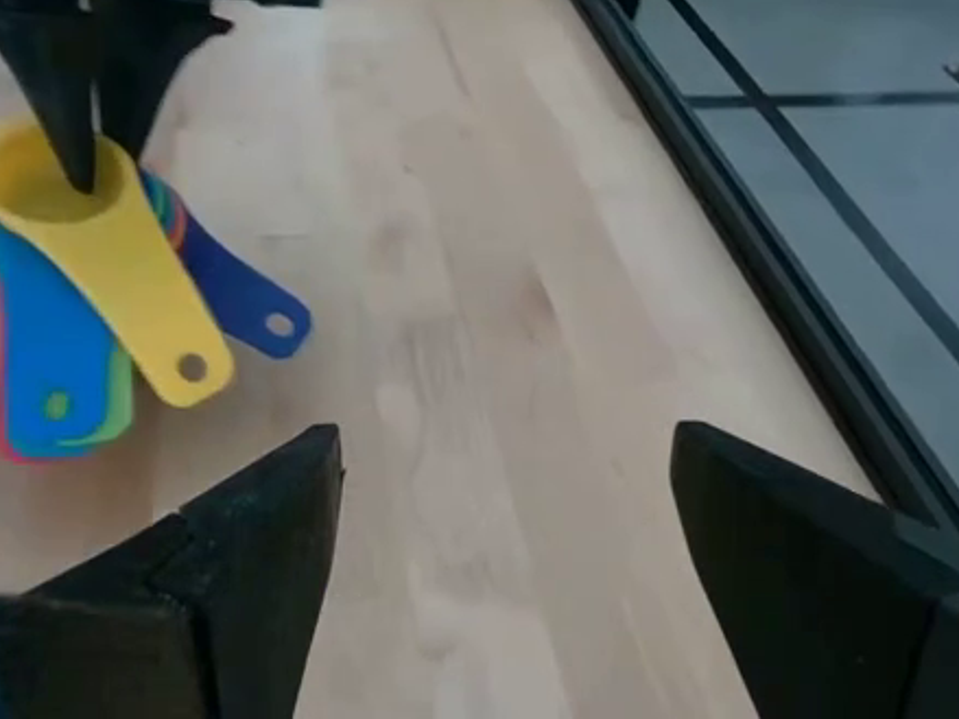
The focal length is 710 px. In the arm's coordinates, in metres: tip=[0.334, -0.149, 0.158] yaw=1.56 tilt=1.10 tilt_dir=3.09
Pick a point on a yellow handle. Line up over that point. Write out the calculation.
Yellow handle: pixel (95, 230)
Spot straight below the gripper: below the picture
Gap right in the picture ≈ -0.122 m
Gap up in the picture ≈ 0.128 m
Picture right, in the arm's axes = (cos(yaw), sin(yaw)) = (cos(1.56), sin(1.56)) = (0.011, 1.000)
Picture up, in the arm's axes = (-sin(yaw), cos(yaw)) = (-1.000, 0.011)
Move = gap right · picture right + gap up · picture up = -0.122 · (0.011, 1.000) + 0.128 · (-1.000, 0.011) = (-0.129, -0.121) m
Target = tip + move = (0.334, -0.149) + (-0.129, -0.121) = (0.205, -0.270) m
Distance to move = √((-0.129)² + (-0.121)²) = 0.177 m
Lined up to begin with (within 0.02 m)? 0.177 ≥ 0.02, so no
